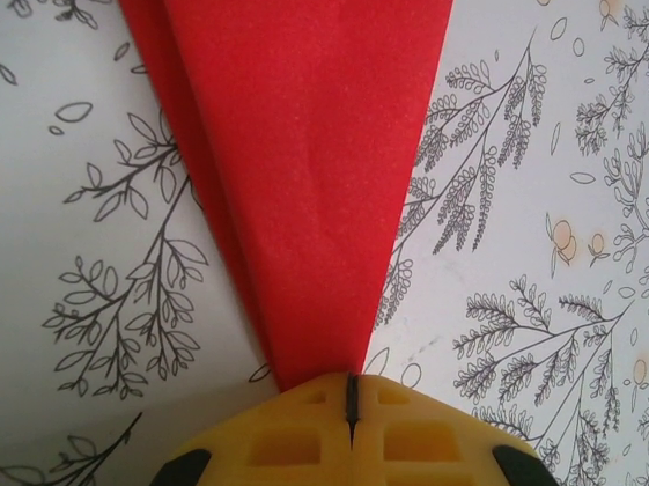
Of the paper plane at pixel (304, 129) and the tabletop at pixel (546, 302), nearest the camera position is the paper plane.
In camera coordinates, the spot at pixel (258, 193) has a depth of 7.9 cm.
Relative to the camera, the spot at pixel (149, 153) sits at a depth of 7.7 cm.
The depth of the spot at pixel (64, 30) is 7.1 cm.
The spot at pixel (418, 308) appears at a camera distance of 10.7 cm.
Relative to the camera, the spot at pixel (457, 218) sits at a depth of 11.4 cm.
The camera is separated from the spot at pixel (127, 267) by 7.6 cm.
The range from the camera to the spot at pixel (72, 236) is 7.2 cm.
